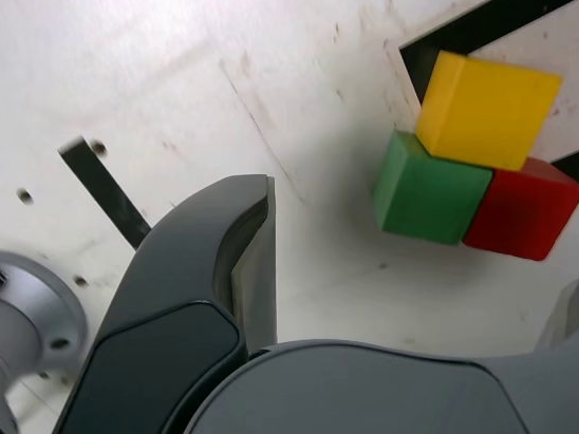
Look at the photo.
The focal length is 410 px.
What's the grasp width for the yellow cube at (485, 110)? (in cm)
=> 5
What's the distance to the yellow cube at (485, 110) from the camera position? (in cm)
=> 17
